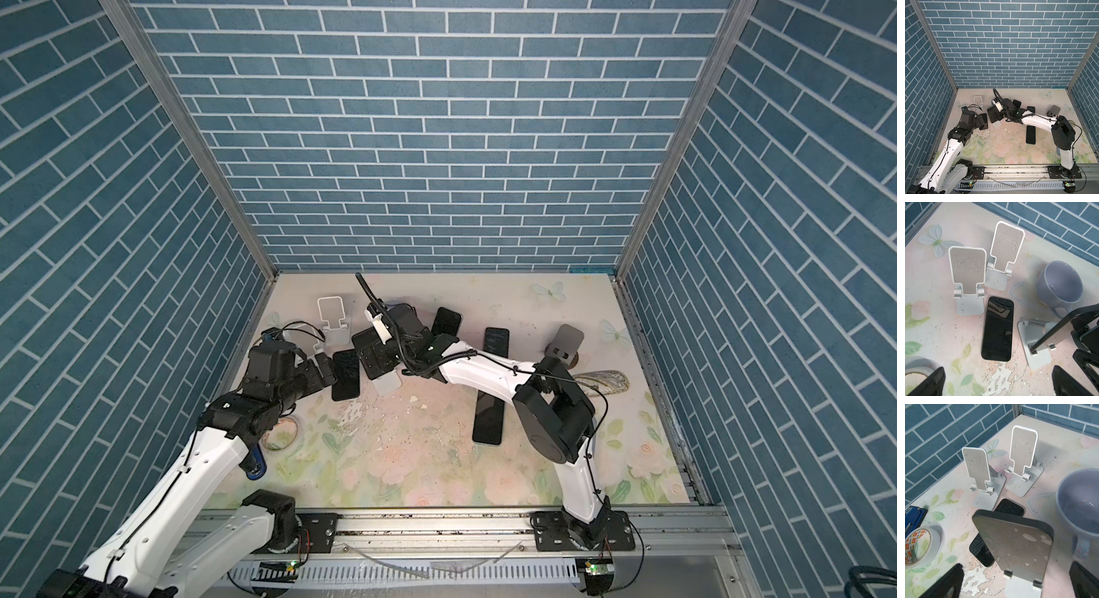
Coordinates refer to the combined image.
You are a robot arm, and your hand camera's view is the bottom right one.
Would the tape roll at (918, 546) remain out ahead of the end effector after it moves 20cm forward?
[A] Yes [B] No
B

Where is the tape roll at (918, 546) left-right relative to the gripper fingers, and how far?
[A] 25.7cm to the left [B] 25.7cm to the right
A

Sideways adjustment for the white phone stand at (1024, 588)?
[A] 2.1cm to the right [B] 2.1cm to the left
A

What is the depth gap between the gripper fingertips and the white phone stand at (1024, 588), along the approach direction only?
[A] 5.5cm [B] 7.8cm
A

